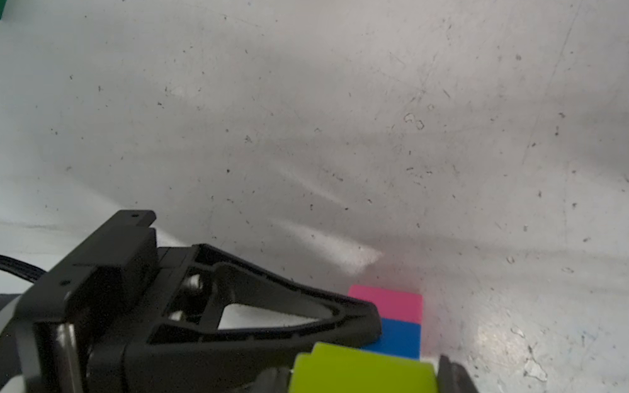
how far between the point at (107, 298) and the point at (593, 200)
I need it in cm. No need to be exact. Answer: 17 cm
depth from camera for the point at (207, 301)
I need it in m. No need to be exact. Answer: 0.16 m
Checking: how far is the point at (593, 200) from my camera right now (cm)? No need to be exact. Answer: 14 cm
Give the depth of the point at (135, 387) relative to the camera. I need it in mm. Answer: 131 mm
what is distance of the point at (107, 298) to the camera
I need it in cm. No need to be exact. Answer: 14 cm
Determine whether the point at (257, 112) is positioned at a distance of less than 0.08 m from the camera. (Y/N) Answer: N
